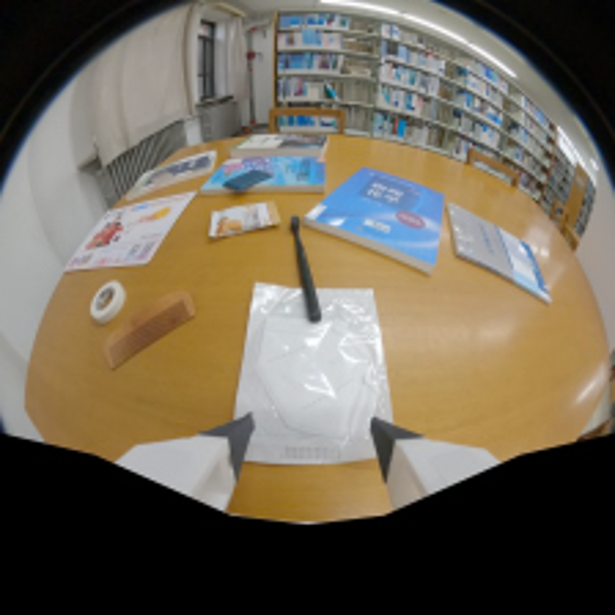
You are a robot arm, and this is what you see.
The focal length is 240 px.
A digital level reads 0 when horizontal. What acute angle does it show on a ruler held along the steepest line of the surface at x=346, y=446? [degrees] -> 1°
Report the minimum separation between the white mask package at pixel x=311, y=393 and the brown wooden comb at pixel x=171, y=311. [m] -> 0.069 m
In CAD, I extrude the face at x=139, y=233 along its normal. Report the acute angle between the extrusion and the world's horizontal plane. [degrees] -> 90°
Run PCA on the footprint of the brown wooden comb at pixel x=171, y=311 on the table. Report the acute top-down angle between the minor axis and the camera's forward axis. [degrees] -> 39°
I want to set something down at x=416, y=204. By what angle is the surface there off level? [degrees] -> 1°
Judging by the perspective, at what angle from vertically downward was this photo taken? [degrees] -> 36°
